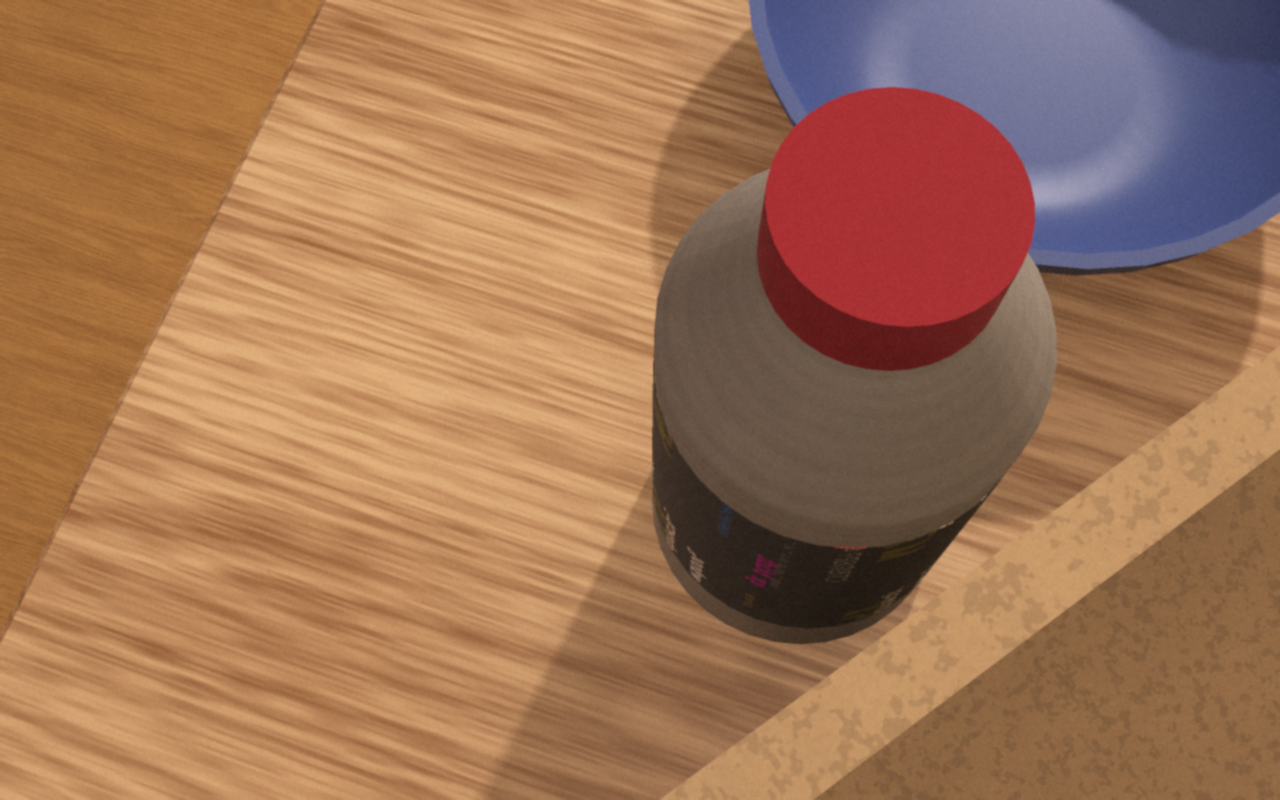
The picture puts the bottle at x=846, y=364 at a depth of 167 mm.
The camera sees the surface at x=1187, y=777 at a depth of 247 mm.
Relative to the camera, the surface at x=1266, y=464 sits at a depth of 267 mm.
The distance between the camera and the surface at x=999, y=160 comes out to 159 mm.
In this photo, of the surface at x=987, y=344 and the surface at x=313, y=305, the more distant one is the surface at x=313, y=305.
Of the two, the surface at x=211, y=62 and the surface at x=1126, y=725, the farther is the surface at x=211, y=62.
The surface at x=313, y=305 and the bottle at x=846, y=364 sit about 147 mm from each other.
